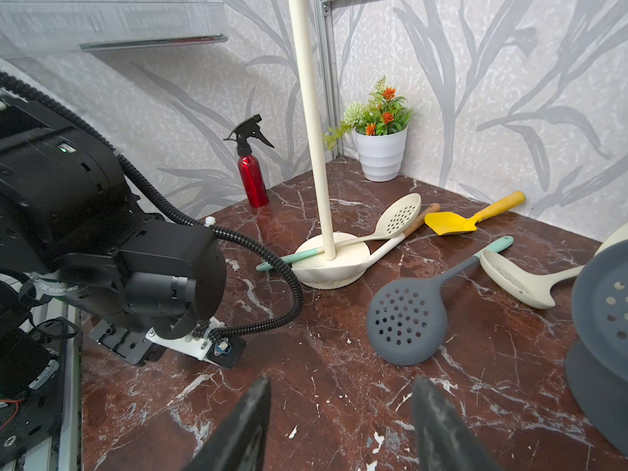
Prompt: What forward advance puts the fingertips level with the dark grey utensil seen at (406, 316)?
Response: 7.4 in.

Prompt: Distance the end effector must still advance to come level with the mint-tipped handle seen at (299, 256)?
Response: 13.6 in.

Prompt: Relative to the gripper, is the dark grey utensil seen at (406, 316) on the left?
Response: No.

Prompt: Exercise: find the lateral displacement from the fingertips to the mint-tipped handle seen at (299, 256).
Response: 2.9 in left.

